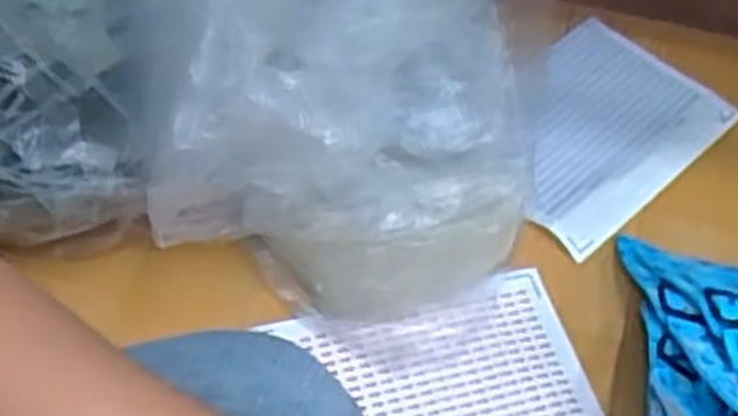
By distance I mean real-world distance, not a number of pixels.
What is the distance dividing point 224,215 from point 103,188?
0.265 feet

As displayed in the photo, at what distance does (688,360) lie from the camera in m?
0.635

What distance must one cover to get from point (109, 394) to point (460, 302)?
374mm

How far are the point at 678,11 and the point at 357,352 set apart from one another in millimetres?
300

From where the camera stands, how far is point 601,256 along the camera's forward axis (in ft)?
2.414

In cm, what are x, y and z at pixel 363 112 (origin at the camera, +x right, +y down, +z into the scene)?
(-0.4, -5.9, 62.1)

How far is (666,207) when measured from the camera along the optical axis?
2.519 feet

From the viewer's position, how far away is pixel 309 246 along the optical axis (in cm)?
66.4

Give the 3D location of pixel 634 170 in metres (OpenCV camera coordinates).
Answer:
(0.198, -0.029, 0.778)

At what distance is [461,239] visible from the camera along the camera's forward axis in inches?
26.22

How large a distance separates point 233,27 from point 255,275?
0.623 ft

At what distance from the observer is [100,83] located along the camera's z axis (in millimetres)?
605

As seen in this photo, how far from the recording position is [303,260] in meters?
0.672

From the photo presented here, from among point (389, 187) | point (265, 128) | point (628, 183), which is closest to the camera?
point (265, 128)

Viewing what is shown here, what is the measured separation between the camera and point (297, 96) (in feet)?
1.918

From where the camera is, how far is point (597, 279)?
72.6 cm

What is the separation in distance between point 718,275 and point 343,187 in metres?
0.260

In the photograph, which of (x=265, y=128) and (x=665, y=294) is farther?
(x=665, y=294)

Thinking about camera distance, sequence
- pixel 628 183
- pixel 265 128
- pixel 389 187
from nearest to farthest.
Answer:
pixel 265 128, pixel 389 187, pixel 628 183

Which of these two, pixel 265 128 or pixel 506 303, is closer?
pixel 265 128

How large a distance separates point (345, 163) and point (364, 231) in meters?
0.066

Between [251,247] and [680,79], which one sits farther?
[680,79]

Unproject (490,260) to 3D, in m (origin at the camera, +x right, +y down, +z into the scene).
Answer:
(0.081, 0.035, 0.694)
